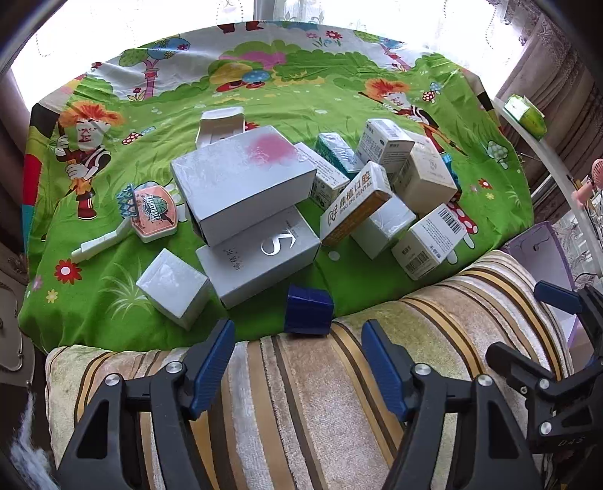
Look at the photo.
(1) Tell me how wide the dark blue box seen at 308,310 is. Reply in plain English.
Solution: It's about 28 mm across.
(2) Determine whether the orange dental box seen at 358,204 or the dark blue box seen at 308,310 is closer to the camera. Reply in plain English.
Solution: It's the dark blue box.
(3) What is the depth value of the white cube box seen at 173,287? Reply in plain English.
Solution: The depth is 131 mm.
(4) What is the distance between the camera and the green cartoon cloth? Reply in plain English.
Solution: Maybe 152 mm.
